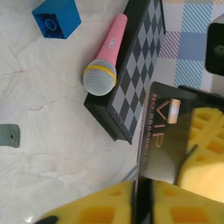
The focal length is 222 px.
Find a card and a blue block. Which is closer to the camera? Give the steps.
Card: pixel (165, 133), depth ≈ 9.2 cm
Blue block: pixel (57, 17), depth ≈ 23.1 cm
Comparison: 9.2 < 23.1
Closer: card
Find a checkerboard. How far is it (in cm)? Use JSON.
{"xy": [138, 63], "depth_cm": 46.9}
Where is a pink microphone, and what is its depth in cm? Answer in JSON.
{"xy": [107, 58], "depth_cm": 35.3}
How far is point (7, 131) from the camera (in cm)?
21.2
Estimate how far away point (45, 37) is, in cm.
25.9
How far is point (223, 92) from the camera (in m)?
0.192
